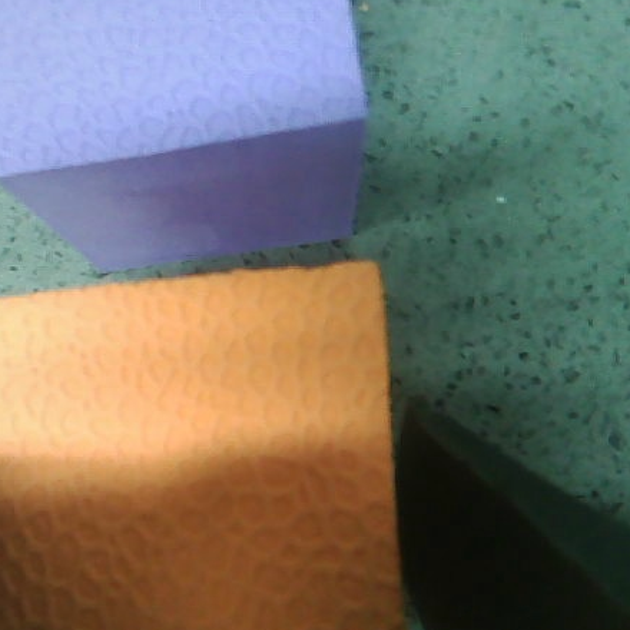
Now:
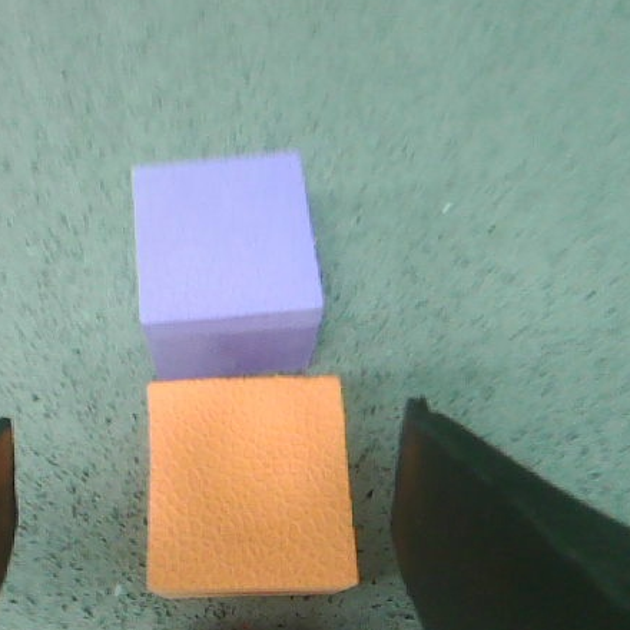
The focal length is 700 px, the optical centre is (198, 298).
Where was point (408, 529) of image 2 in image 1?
on the gripper
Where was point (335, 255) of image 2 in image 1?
[402, 31]
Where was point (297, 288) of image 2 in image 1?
[306, 75]
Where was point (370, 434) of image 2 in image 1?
[464, 347]
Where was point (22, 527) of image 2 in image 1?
out of view
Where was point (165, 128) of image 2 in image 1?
out of view
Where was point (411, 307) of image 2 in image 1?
[544, 112]
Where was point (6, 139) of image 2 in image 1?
out of view
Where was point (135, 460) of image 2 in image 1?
hidden
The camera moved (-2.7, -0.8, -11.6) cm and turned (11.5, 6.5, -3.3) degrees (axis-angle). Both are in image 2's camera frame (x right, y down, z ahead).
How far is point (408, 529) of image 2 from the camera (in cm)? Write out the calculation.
Same point in image 1: it moves with the camera, so can't triangulate
Depth by eye ~ 11.1 cm
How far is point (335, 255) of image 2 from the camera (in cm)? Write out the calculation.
Same point in image 1: (402, 31)
Lens distortion: small
With the camera's turn undone = (402, 31) rotated by (-11.5, -6.5, 3.3) degrees = (320, 196)
Disparity in y = 196 - 255 = -59 px
Pixels from centre = 196 - 298 = -102 px
Depth = (focal length * move down - pixels from centre * move ahead) / disparity = (700 * (-0.8) - (-102) * (-11.6)) / (-59) = (-560 - 1183.2) / (-59) = -1743.2 / (-59) = 29.5 cm
